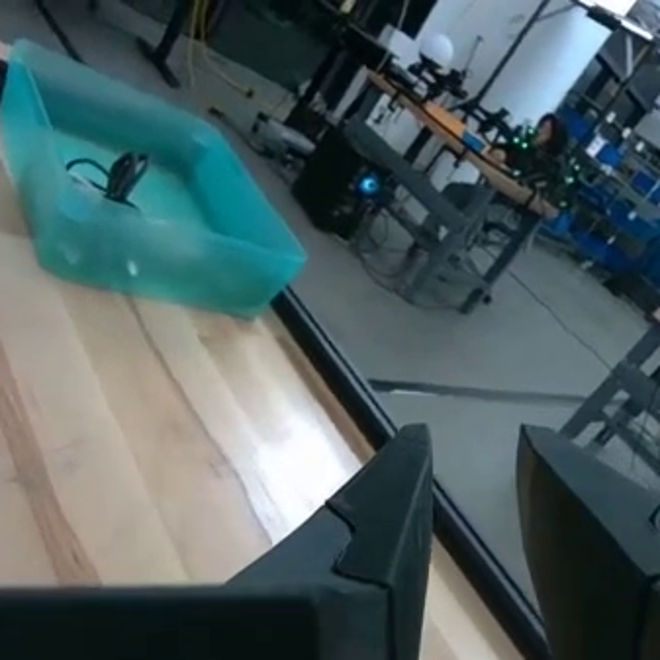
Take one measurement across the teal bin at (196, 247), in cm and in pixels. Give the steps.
Real span ~ 24.4 cm
Opposite edges: (2, 139), (296, 272)
Span in the image = sqrt((296 - 2)**2 + (272 - 139)**2) = 323 px
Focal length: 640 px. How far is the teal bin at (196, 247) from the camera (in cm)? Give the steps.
Depth = focal length * real span / span in the image = 640 * 24.4 / 323 = 48.3 cm
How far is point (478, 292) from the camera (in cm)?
374.3
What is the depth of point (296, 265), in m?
0.492
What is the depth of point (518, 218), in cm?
362.5
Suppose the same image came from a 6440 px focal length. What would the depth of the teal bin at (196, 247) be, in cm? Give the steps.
Depth = focal length * real span / span in the image = 6440 * 24.4 / 323 = 486.5 cm
